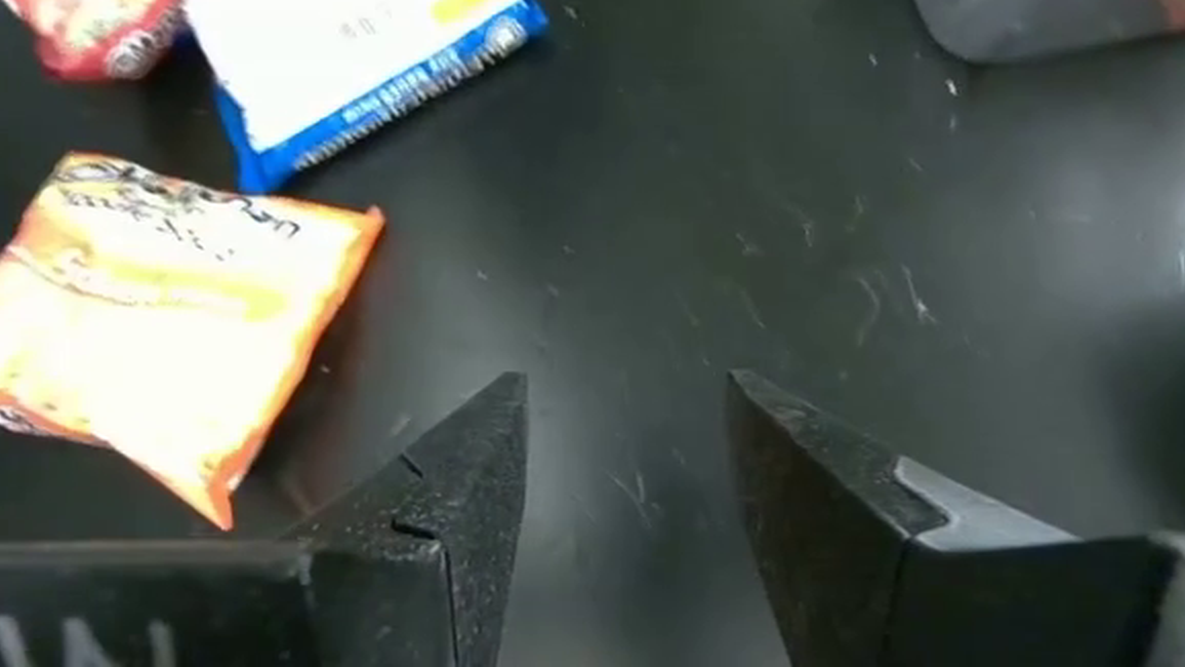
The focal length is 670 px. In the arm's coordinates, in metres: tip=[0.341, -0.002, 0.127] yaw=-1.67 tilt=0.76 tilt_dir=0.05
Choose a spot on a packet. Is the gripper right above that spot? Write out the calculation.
Packet: pixel (128, 335)
Where the gripper would land: (659, 491)
Offset right in the image ≈ -0.168 m
Offset up in the image ≈ 0.044 m
Image right, in the arm's axes = (cos(yaw), sin(yaw)) = (cos(-1.67), sin(-1.67)) = (-0.099, -0.995)
Image up, in the arm's axes = (-sin(yaw), cos(yaw)) = (0.995, -0.099)
Move = offset right × image right + offset up × image up = -0.168 × (-0.099, -0.995) + 0.044 × (0.995, -0.099) = (0.060, 0.163) m
Target = tip + move = (0.341, -0.002) + (0.060, 0.163) = (0.401, 0.161) m
Distance to move = √(0.060² + 0.163²) = 0.174 m
Lined up (within 0.02 m)? 0.174 ≥ 0.02, so no
